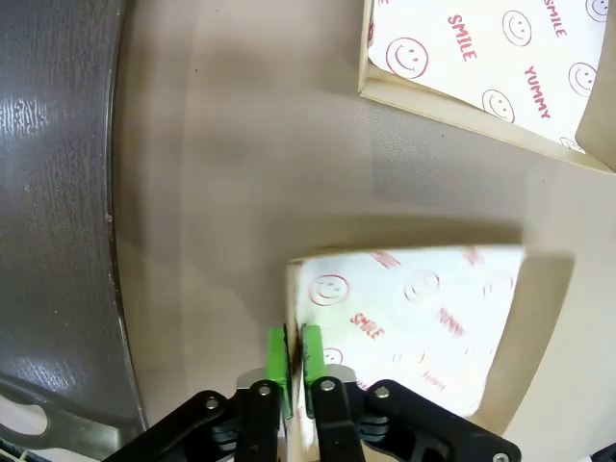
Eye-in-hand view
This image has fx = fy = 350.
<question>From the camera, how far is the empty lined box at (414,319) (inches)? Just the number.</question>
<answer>6.4</answer>
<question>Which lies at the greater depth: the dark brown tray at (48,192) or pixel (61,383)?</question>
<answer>pixel (61,383)</answer>
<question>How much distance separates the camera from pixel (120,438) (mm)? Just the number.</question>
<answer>192</answer>
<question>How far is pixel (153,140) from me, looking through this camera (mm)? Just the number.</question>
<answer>134</answer>
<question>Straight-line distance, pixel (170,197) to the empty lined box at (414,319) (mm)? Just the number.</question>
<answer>127</answer>
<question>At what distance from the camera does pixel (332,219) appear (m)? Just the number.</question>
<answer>0.151</answer>
